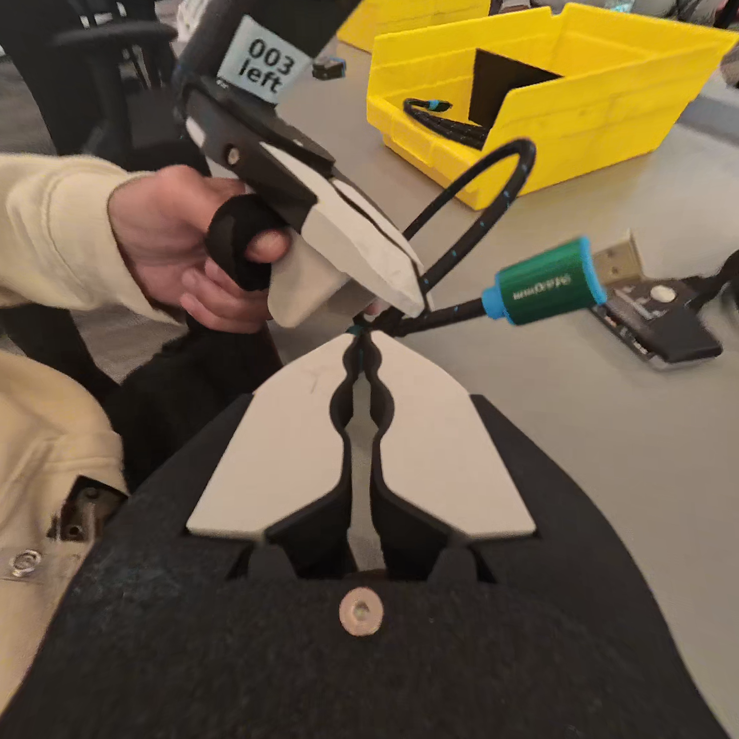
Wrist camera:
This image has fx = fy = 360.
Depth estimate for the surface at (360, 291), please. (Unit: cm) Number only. 18.0
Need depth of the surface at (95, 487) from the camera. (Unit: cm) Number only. 19.2
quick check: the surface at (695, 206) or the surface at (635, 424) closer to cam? surface at (635, 424)
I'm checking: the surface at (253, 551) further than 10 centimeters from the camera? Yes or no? no
